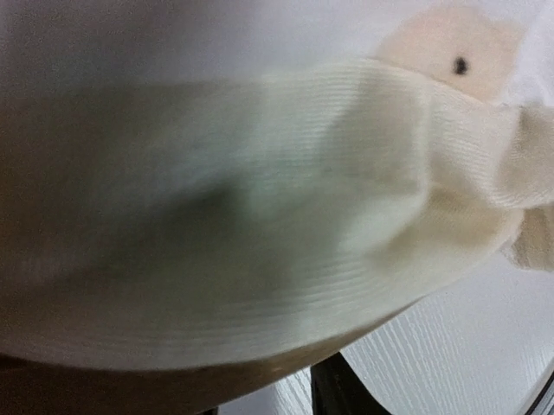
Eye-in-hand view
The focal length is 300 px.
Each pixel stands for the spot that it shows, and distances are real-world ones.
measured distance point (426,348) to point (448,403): 45 mm
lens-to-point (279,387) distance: 113 mm
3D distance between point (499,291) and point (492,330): 28 mm
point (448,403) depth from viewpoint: 125 mm
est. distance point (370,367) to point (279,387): 49 mm
